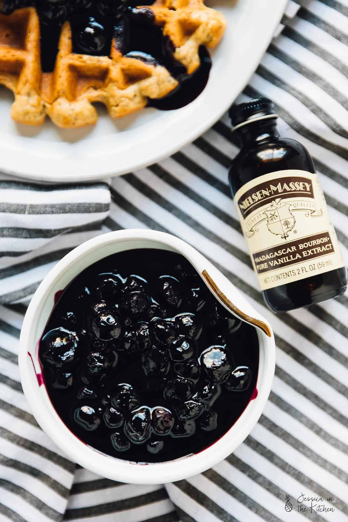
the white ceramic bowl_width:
4 inches
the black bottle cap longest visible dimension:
1 inch
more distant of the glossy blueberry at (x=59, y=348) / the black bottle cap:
the black bottle cap
